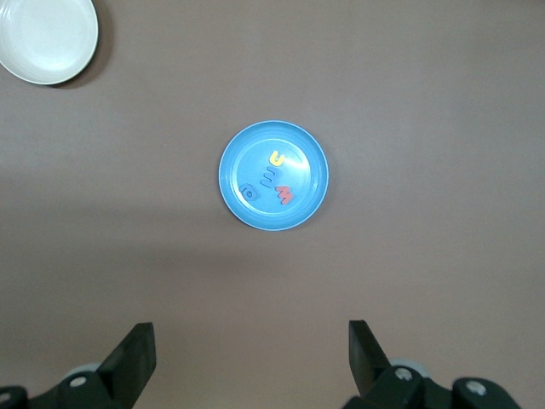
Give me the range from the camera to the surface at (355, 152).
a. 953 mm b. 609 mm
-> b. 609 mm
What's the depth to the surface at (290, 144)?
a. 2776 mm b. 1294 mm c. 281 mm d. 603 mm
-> d. 603 mm
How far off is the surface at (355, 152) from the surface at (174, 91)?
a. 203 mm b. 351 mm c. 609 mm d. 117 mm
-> b. 351 mm
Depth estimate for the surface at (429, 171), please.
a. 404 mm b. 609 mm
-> b. 609 mm
